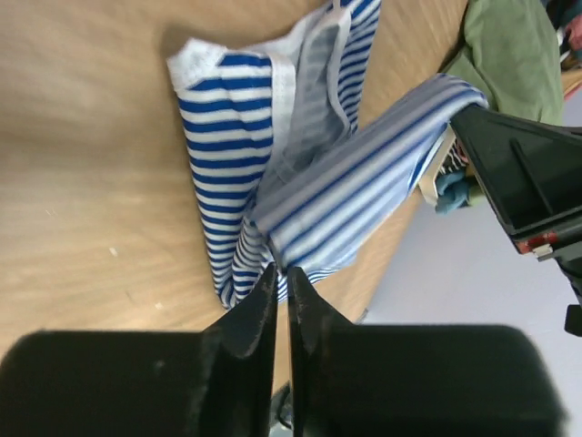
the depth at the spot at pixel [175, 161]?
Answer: 6.8 inches
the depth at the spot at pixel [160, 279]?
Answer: 8.0 inches
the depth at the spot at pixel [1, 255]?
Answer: 5.0 inches
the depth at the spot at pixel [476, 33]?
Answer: 17.2 inches
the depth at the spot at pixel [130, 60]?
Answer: 5.2 inches
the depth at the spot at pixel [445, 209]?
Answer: 24.6 inches
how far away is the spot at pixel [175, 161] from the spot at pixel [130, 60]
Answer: 2.0 inches
